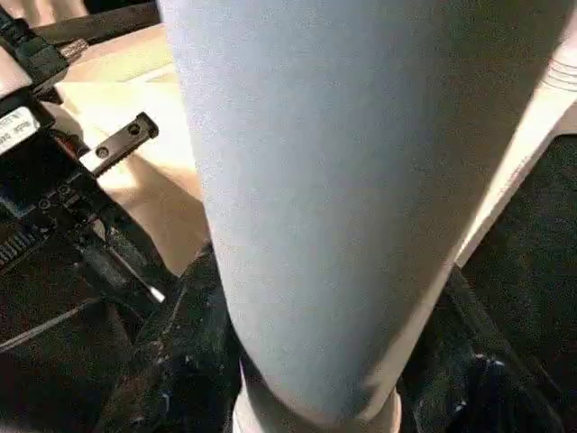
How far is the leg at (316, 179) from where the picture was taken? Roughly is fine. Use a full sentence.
The distance from the camera to the leg at (316, 179) is 5 cm.
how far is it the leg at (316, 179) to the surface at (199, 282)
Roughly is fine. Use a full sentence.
The distance of the leg at (316, 179) from the surface at (199, 282) is about 4 cm.
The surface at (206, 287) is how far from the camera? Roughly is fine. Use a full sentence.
The camera is separated from the surface at (206, 287) by 7 cm.
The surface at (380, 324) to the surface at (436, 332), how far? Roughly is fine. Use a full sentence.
distance from the surface at (380, 324) to the surface at (436, 332) is roughly 2 cm
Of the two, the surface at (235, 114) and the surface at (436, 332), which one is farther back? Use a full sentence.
Ranking the surface at (235, 114) and the surface at (436, 332) by depth, the farther comes out as the surface at (436, 332).
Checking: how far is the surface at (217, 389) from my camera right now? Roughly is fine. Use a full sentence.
Along the camera's viewing axis, the surface at (217, 389) is 7 cm out.
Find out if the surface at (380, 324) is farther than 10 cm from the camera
Nope
